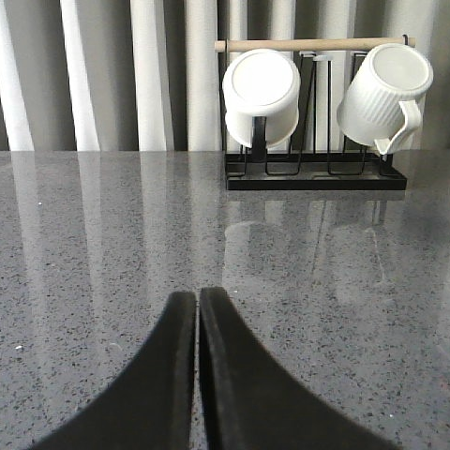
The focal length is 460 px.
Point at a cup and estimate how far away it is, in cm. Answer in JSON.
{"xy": [379, 112], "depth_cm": 52.4}
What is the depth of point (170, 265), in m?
0.405
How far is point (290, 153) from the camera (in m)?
0.702
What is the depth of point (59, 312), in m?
0.343
